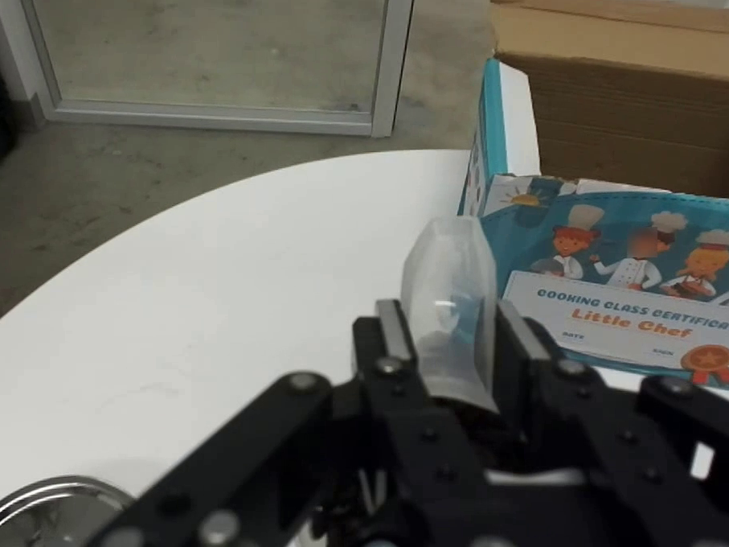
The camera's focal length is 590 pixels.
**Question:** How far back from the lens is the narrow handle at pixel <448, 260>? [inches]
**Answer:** The camera is 6.9 in from the narrow handle at pixel <448, 260>.

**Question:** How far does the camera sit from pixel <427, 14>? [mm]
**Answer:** The camera is 2027 mm from pixel <427, 14>.

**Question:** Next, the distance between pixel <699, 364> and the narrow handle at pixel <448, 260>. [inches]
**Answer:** 13.8 in

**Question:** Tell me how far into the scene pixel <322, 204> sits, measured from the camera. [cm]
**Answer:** The camera is 55.4 cm from pixel <322, 204>.

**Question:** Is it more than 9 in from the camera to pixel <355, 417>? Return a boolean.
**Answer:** False

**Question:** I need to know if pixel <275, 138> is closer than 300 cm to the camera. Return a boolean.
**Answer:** True

